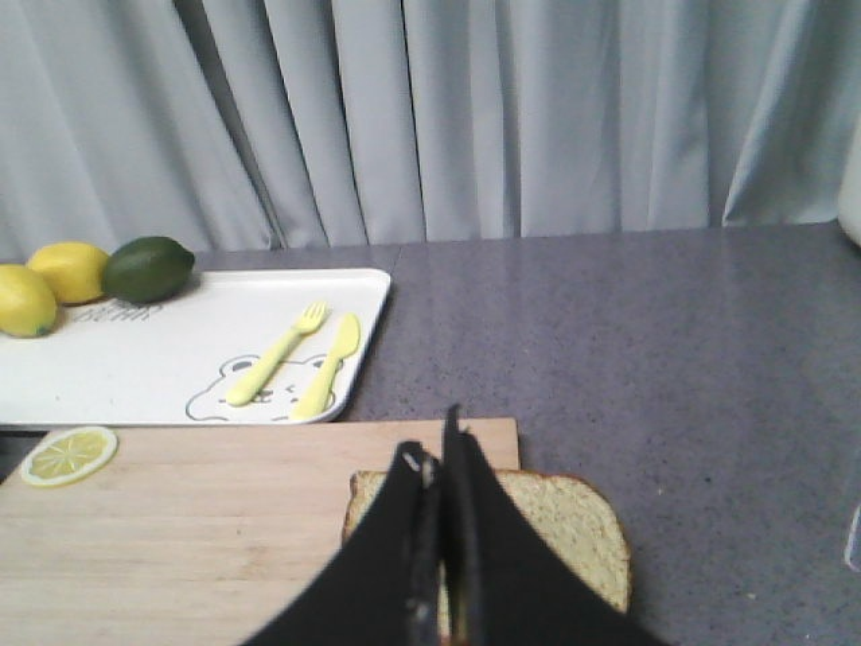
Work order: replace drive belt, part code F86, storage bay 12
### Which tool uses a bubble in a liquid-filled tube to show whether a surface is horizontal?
A spirit level

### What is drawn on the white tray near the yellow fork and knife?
It has a simple dark line drawing of a cartoon animal face, like a bear's.

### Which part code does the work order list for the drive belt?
F86

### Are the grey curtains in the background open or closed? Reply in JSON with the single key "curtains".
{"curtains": "closed"}

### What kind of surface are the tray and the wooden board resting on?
A dark grey tabletop

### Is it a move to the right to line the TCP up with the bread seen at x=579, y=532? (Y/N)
Y

